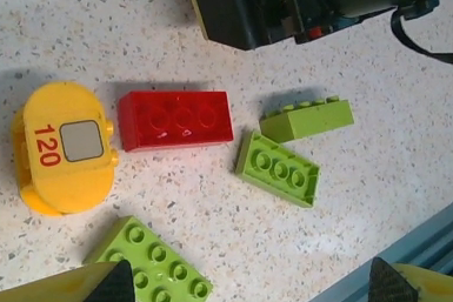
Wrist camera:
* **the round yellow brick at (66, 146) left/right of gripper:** left
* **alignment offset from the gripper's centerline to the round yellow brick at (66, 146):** 88 mm to the left; 36 mm down
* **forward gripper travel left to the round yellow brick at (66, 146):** 116 mm
